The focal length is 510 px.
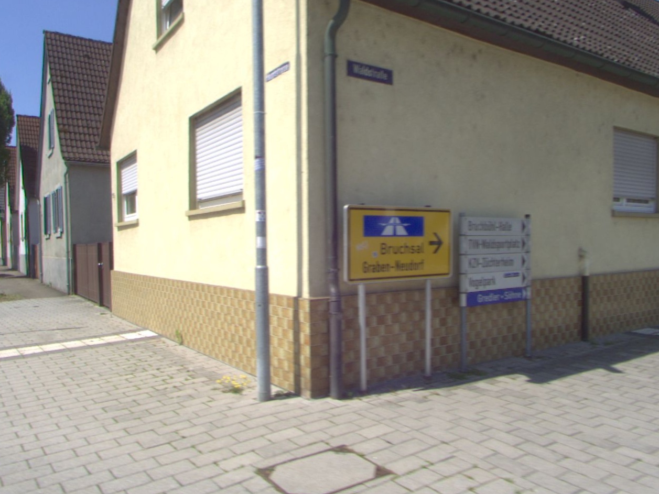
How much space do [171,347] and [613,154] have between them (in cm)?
714

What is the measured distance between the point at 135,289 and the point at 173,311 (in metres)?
2.17

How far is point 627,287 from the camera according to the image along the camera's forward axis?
8214mm

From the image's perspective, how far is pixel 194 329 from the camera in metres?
7.09

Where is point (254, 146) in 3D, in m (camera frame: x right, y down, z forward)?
(-0.84, -1.06, 5.67)

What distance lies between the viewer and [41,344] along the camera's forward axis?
7778 millimetres

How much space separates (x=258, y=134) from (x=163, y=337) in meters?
4.58

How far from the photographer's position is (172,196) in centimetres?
782

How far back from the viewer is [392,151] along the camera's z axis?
533 centimetres

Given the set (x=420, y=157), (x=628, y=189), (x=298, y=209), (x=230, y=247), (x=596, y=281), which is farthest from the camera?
(x=628, y=189)

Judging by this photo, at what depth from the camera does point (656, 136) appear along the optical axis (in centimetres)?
906

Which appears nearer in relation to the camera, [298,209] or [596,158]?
[298,209]

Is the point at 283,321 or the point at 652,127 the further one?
the point at 652,127

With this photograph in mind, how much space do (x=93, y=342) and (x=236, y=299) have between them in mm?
3261

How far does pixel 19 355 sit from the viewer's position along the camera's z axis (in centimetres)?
695

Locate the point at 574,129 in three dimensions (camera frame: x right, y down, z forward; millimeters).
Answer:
(3391, -1569, 7387)

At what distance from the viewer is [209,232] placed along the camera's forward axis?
6715 mm

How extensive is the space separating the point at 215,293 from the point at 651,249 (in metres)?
7.18

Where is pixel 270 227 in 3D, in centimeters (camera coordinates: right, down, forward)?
(-60, -19, 515)

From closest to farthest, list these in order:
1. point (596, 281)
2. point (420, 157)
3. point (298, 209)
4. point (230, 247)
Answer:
point (298, 209)
point (420, 157)
point (230, 247)
point (596, 281)

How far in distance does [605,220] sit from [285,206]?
17.4ft

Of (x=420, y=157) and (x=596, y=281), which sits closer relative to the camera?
(x=420, y=157)

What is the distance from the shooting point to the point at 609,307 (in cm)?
788
